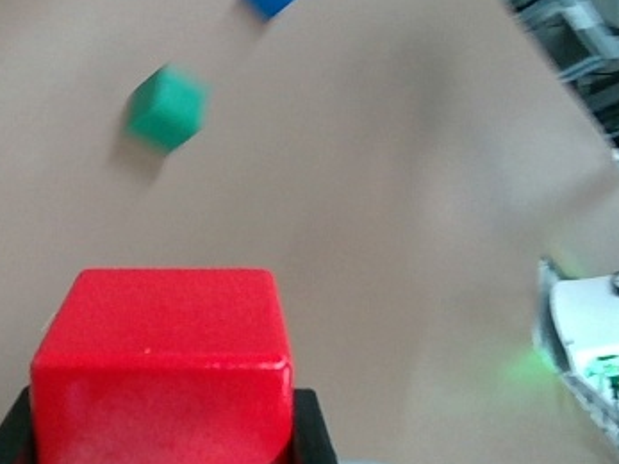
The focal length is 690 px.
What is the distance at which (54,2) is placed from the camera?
59.7cm

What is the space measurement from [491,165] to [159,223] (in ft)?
2.34

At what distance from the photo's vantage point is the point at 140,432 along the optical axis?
130 mm

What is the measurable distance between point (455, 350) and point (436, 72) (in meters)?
0.49

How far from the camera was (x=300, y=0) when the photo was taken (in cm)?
92.5

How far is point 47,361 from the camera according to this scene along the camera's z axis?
126 millimetres

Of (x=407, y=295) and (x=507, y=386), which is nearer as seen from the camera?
(x=407, y=295)

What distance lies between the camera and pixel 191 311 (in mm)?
149

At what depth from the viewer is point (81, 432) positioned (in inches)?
5.07

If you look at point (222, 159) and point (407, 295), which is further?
point (407, 295)

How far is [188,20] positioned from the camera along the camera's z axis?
73.2 centimetres

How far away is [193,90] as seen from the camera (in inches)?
24.21

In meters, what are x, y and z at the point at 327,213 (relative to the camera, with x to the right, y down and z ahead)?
(0.018, -0.022, 0.790)

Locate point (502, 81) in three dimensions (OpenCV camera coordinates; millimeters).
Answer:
(365, -290, 1361)

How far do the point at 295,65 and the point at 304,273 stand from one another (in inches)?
11.18

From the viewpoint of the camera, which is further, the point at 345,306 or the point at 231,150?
the point at 345,306

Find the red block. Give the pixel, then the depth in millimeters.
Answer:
[161,414], 130 millimeters

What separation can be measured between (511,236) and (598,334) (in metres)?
0.18
